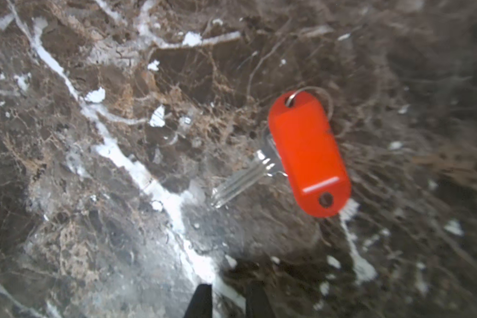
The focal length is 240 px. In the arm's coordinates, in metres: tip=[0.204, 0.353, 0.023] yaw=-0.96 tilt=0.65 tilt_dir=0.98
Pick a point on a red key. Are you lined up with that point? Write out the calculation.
Red key: pixel (308, 153)
Where the gripper would land if lowered vertically: (233, 286)
Error right in the image: about 0.033 m
Error up in the image: about 0.051 m
Image right, in the arm's axes = (cos(yaw), sin(yaw)) = (cos(-0.96), sin(-0.96)) = (0.574, -0.819)
Image up, in the arm's axes = (-sin(yaw), cos(yaw)) = (0.819, 0.574)
Move = error right * image right + error up * image up = 0.033 * (0.574, -0.819) + 0.051 * (0.819, 0.574) = (0.061, 0.002) m
New position = tip + move = (0.204, 0.353) + (0.061, 0.002) = (0.265, 0.355) m
Distance to move = sqrt(0.061^2 + 0.002^2) = 0.061 m
Lined up (within 0.02 m)? 0.061 >= 0.02, so no
